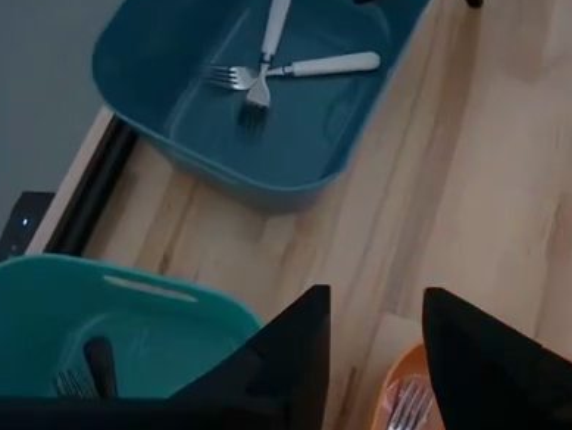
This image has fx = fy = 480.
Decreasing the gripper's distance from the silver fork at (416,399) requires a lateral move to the right.
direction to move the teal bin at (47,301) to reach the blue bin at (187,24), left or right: right
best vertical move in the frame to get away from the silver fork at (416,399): up
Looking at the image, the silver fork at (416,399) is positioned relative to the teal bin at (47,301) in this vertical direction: down.
